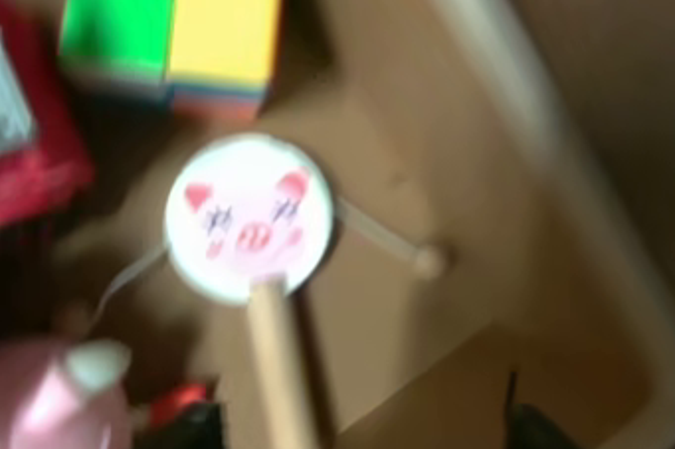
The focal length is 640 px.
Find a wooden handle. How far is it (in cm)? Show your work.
Pixel: (274, 329)
Edge pixels: (257, 382), (306, 373)
Apparent size = √((306 - 257)² + (382 - 373)²) = 50 px
Actual size ≈ 1.6 cm
Distance = focal length × actual size / apparent size = 640 × 1.6 / 50 = 20.5 cm
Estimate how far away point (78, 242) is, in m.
0.19
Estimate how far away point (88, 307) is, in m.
0.20
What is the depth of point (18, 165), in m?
0.14
